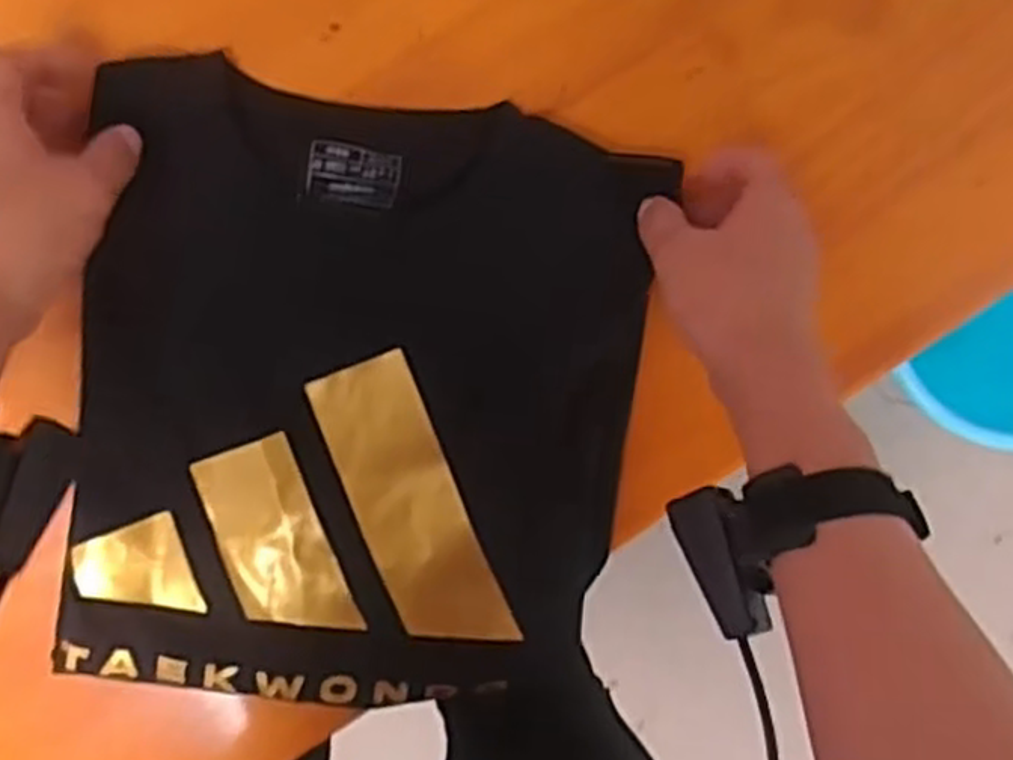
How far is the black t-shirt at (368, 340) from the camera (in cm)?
58.7
